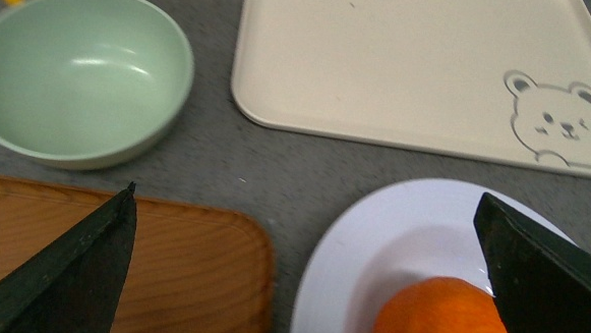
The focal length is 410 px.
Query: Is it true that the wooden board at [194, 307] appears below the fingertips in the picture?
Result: yes
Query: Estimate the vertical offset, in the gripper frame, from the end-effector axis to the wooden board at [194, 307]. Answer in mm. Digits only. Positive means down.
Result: 139
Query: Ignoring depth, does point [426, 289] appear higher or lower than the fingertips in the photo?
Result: lower
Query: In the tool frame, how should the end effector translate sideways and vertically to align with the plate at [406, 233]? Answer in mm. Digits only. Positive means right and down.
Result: [84, 125]
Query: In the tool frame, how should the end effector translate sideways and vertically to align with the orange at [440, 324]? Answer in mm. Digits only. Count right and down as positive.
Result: [76, 112]
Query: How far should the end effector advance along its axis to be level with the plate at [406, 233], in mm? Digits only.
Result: 120
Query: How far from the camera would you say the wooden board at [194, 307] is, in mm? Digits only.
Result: 236
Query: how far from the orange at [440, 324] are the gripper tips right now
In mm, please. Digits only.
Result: 143
